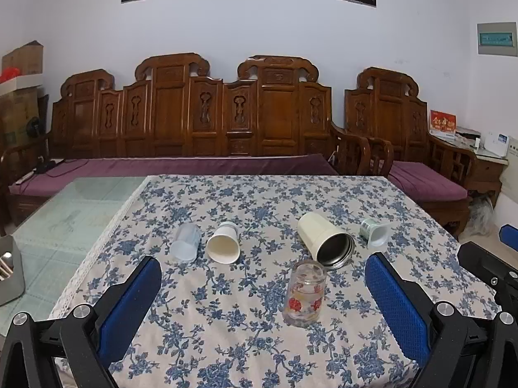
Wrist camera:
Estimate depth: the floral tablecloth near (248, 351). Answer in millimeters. 323
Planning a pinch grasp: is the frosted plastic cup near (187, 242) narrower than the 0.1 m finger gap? yes
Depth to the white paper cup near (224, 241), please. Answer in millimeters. 502
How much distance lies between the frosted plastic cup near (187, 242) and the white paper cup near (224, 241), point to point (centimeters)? 7.8
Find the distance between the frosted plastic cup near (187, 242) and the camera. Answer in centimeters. 49.9
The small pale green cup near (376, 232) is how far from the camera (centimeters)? 56.0
